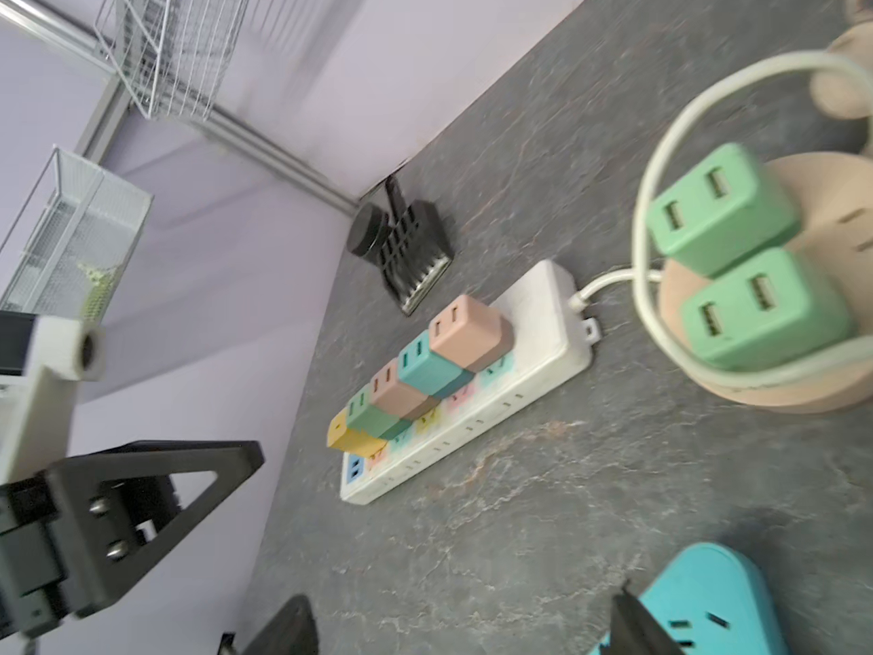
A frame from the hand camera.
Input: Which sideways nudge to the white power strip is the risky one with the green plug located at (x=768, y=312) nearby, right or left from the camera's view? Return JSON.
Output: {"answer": "right"}
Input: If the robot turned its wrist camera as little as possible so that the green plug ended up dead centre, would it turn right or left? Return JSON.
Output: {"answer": "right"}
